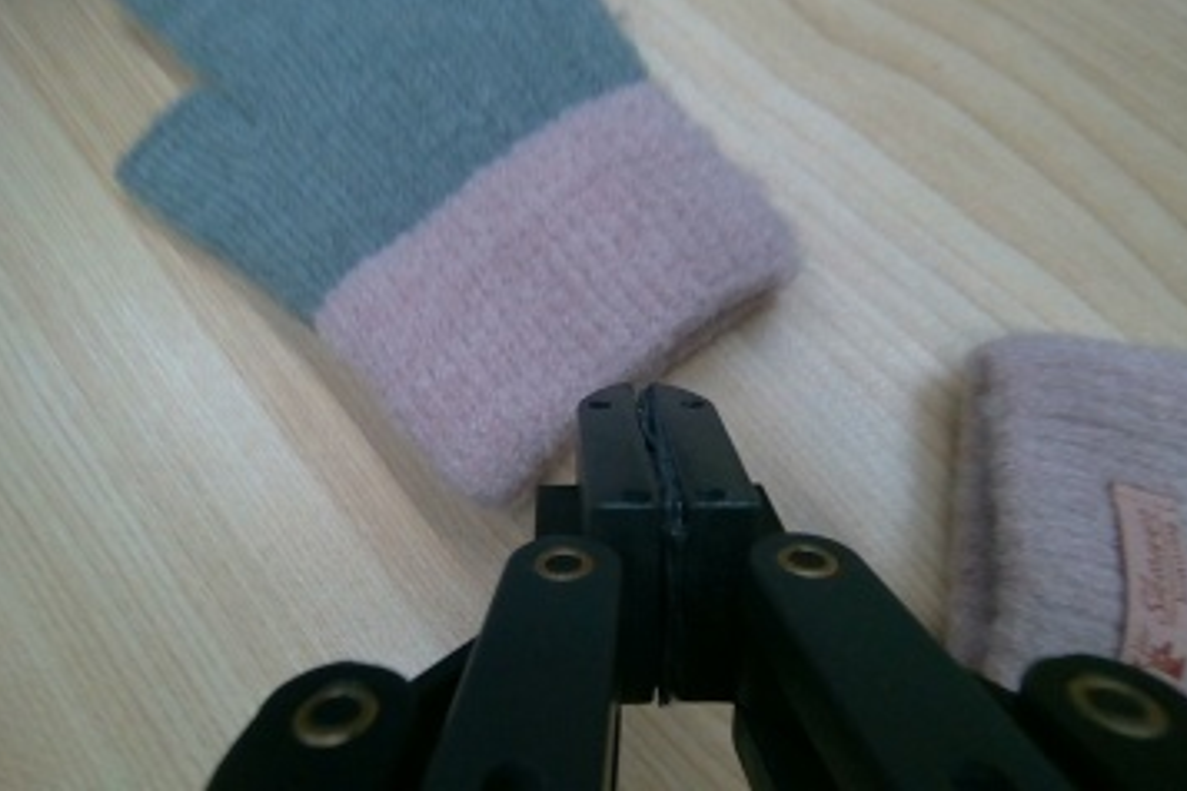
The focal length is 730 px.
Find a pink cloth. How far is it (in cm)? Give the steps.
Position in the image: (600, 247)
Opposite edges: (393, 414), (718, 156)
Apparent size = sqrt((718 - 393)^2 + (414 - 156)^2) = 415 px
Physical size ≈ 7.7 cm
Distance from the camera = focal length * physical size / apparent size = 730 * 7.7 / 415 = 13.5 cm
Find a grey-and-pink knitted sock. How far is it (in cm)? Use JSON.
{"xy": [1118, 486], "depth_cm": 11.9}
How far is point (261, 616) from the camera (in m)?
0.131
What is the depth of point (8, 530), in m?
0.138
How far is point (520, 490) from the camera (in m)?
0.121
